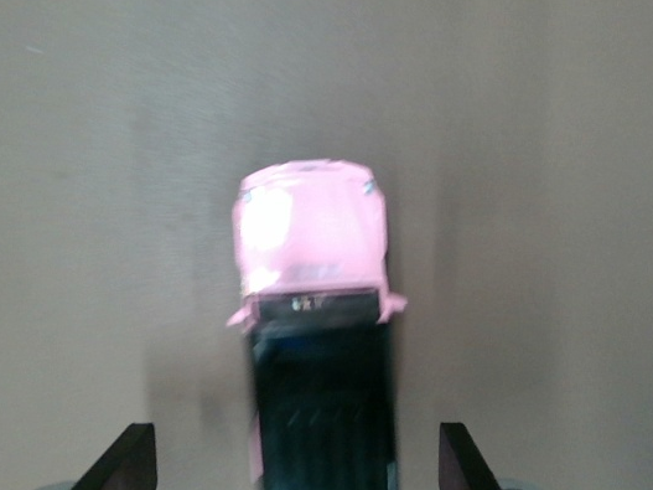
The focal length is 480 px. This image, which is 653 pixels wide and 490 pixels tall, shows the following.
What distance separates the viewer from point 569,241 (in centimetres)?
18.5

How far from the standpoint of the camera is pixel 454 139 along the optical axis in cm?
18.2

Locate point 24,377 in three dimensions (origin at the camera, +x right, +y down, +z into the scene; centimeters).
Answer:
(-11.6, 5.1, 18.2)

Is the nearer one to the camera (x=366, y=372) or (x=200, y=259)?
(x=366, y=372)

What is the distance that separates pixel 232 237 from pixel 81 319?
0.065 meters

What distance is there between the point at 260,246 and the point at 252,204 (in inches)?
0.53

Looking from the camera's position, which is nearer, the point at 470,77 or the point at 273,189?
the point at 273,189

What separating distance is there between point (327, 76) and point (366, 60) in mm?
16

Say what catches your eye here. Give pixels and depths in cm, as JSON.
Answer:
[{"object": "jeep", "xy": [312, 231], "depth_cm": 14.8}]

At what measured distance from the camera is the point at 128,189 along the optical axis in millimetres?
179

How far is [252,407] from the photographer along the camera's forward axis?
18.6 cm

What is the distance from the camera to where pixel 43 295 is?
0.180m

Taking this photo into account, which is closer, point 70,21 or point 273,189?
point 273,189

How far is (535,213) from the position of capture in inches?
7.26

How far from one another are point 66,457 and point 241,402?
2.80 inches

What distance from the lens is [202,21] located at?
17.6cm

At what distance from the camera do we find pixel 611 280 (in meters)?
0.187

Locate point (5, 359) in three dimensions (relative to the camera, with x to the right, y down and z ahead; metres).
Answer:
(-0.122, 0.043, 0.181)
